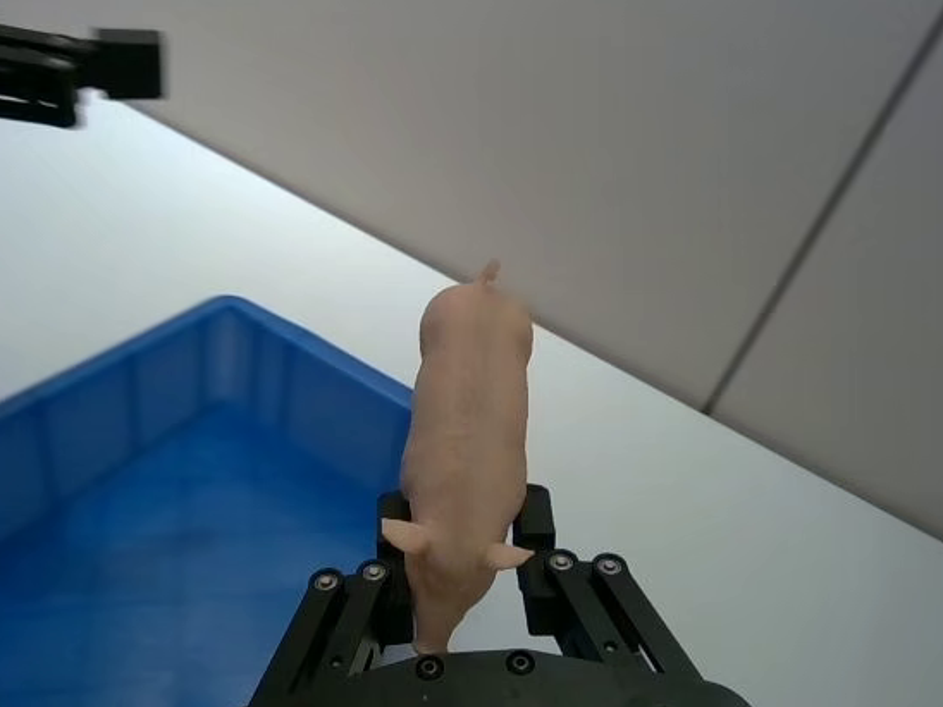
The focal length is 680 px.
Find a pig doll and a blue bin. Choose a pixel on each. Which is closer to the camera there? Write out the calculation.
Pig doll: at (463, 477), depth ~ 16.0 cm
Blue bin: at (114, 537), depth ~ 31.5 cm
Depths: 16.0 < 31.5
Closer to the camera: pig doll
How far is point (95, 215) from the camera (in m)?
0.537
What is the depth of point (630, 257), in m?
0.505
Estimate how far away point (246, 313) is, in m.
0.362
